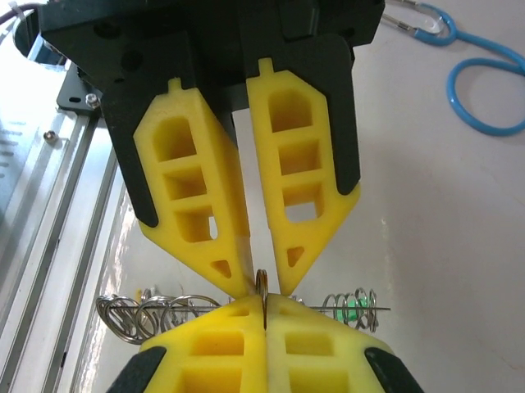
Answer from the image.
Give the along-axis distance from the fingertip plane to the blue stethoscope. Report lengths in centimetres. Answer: approximately 38.4 cm
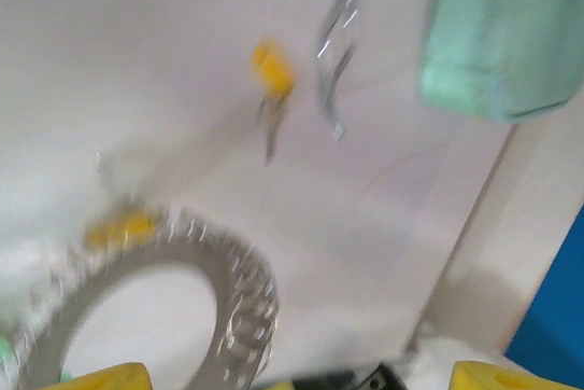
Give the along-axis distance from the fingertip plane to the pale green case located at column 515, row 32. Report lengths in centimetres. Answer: approximately 34.9 cm
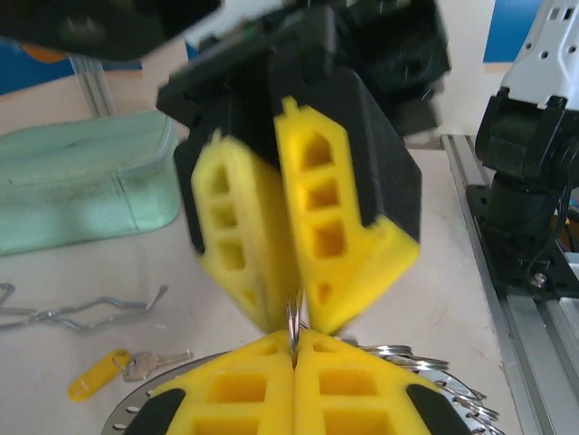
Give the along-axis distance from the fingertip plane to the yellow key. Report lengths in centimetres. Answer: approximately 13.1 cm
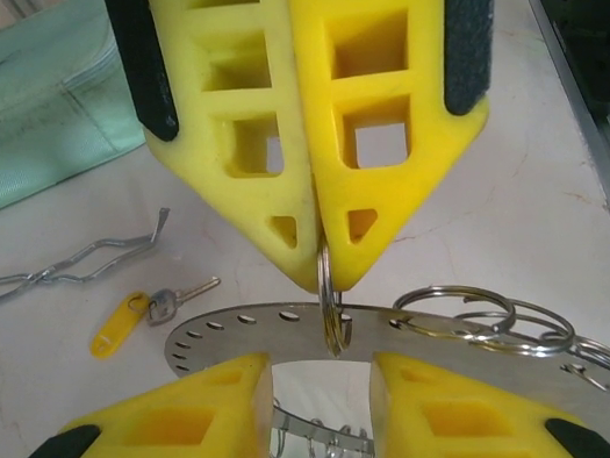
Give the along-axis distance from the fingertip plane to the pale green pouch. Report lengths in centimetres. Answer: approximately 31.9 cm
